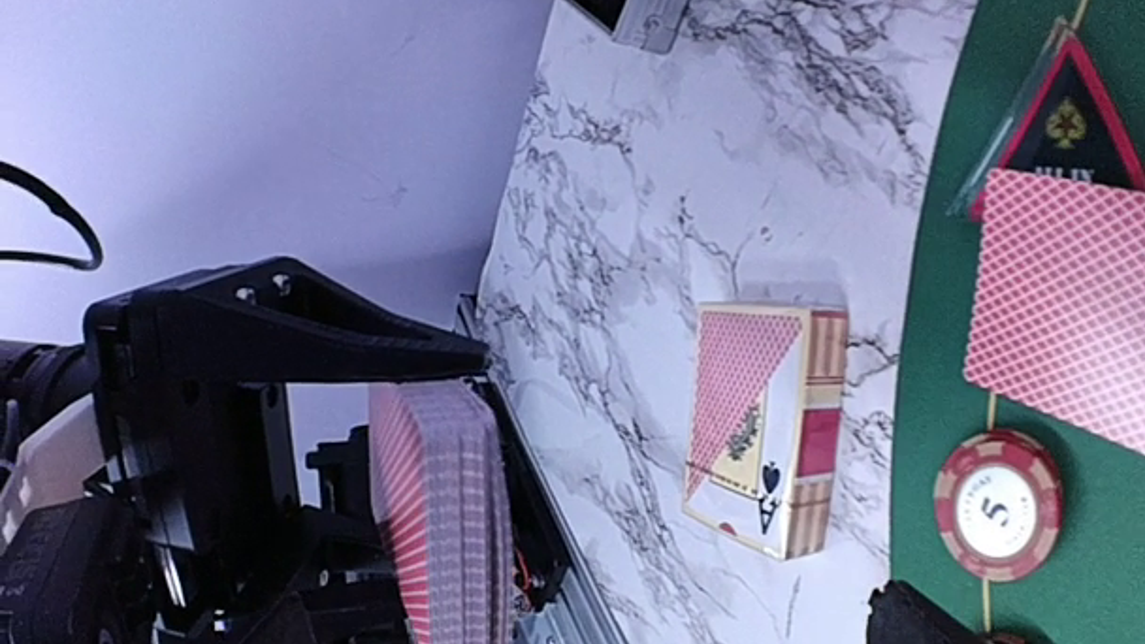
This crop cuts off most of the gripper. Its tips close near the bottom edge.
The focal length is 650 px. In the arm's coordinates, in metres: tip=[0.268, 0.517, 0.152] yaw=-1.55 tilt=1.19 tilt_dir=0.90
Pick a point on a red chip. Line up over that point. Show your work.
Red chip: at (999, 492)
Where the gripper would land: (989, 526)
Error right in the image ~ 0.003 m
Error up in the image ~ 0.009 m
Image right, in the arm's axes = (cos(yaw), sin(yaw)) = (cos(-1.55), sin(-1.55)) = (0.021, -1.000)
Image up, in the arm's axes = (-sin(yaw), cos(yaw)) = (1.000, 0.021)
Move = error right * image right + error up * image up = 0.003 * (0.021, -1.000) + 0.009 * (1.000, 0.021) = (0.009, -0.003) m
Goal = tip + move = (0.268, 0.517) + (0.009, -0.003) = (0.277, 0.514) m
Length of the move = sqrt(0.009**2 + (-0.003)**2) = 0.009 m
Lined up to begin with (within 0.02 m)? 0.009 < 0.02, so yes
